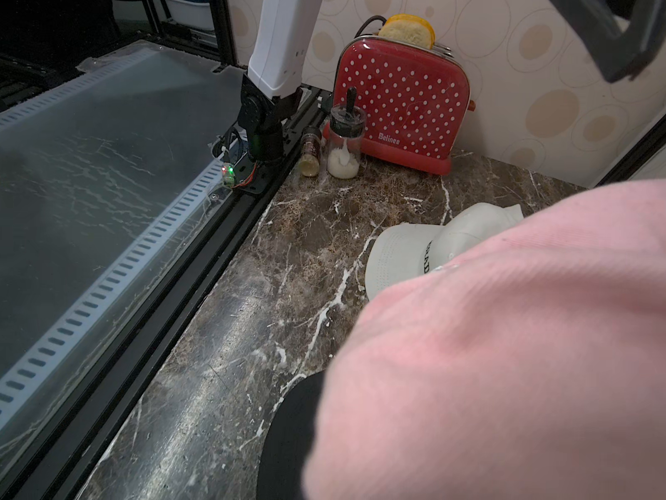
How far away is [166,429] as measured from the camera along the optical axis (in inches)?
11.73

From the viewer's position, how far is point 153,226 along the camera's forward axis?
0.437 meters

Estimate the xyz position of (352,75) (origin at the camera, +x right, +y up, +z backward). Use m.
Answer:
(0.037, 0.293, -0.501)

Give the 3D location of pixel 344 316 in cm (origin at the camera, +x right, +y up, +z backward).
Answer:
(1.7, -8.5, -38.2)

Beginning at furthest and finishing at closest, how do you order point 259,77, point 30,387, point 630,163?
point 630,163
point 259,77
point 30,387

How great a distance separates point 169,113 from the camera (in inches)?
24.01

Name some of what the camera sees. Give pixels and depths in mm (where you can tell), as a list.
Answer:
- red toaster (401,108): 505 mm
- small bottle (310,151): 530 mm
- pink cloth (565,346)
- jar (343,143): 494 mm

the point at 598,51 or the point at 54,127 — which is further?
the point at 54,127

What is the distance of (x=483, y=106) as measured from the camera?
645mm

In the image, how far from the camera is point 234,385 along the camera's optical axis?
0.325 m

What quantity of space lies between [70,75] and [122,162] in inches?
12.66

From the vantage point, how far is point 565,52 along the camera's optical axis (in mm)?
525

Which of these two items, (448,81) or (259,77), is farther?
(448,81)

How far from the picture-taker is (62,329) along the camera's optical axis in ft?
1.132

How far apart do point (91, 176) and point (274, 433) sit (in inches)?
18.72

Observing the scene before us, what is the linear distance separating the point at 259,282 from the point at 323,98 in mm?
468

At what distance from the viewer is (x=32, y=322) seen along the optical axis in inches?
13.66

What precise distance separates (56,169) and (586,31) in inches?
26.15
